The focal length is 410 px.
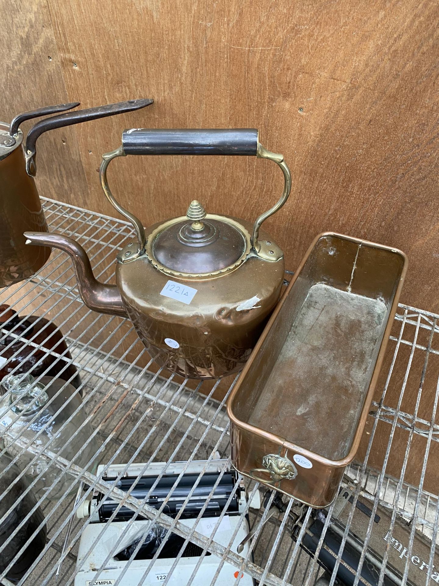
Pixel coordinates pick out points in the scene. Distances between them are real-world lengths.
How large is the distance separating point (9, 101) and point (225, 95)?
514 mm

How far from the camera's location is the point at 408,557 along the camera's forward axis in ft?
1.48

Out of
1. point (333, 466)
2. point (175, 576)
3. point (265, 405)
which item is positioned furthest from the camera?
point (175, 576)

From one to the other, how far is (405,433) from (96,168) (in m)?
0.88

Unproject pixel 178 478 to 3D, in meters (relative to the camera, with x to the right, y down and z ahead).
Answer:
(-0.05, 0.23, 0.52)

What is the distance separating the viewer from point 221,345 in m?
0.53

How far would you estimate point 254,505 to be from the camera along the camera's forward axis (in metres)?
0.81

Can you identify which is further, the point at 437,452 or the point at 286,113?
the point at 437,452

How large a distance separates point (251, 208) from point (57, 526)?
88cm

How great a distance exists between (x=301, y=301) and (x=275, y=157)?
0.93 ft

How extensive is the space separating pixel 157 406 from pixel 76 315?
375 mm

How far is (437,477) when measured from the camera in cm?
93

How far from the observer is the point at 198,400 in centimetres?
120

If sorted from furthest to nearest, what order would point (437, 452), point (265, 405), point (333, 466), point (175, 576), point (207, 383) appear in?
1. point (207, 383)
2. point (437, 452)
3. point (175, 576)
4. point (265, 405)
5. point (333, 466)

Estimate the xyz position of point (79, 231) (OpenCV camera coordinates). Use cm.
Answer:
(-34, -15, 100)

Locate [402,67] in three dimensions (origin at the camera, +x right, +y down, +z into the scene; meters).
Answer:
(0.24, -0.29, 0.53)

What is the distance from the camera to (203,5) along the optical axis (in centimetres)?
60

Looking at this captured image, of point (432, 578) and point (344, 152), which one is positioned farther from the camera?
point (432, 578)

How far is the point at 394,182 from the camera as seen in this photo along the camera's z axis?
0.62 meters

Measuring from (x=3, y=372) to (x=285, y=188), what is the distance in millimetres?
768

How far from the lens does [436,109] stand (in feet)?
1.78

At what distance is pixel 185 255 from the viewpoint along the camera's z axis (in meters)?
0.53

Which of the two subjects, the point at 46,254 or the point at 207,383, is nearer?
the point at 46,254
